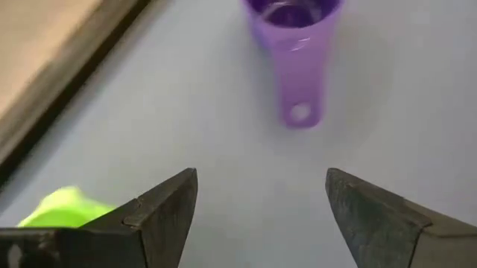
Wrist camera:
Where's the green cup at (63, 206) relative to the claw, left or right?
With the gripper as reference, the green cup at (63, 206) sits to the left.
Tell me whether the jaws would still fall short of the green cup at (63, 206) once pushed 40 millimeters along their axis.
No
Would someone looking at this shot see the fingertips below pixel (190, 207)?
No.
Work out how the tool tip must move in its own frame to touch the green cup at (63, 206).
The fingertips will meet the green cup at (63, 206) after a gripper-frame move of 121 millimeters to the left, 37 millimeters down and 28 millimeters forward.
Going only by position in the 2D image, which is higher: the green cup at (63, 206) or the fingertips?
The fingertips are higher in the 2D image.
